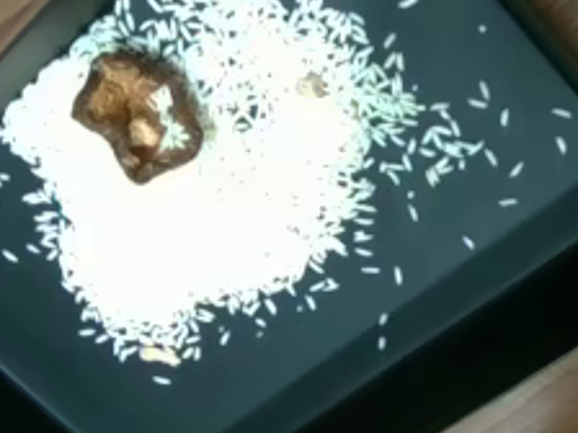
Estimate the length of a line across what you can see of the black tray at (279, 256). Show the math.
Physical span ≈ 19.8 cm
Opposite edges: (31, 24), (453, 418)
Span in the image = √((453 − 31)² + (418 − 24)²) = 577 px
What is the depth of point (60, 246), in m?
0.32
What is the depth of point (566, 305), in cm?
28.2
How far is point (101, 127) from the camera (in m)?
0.27
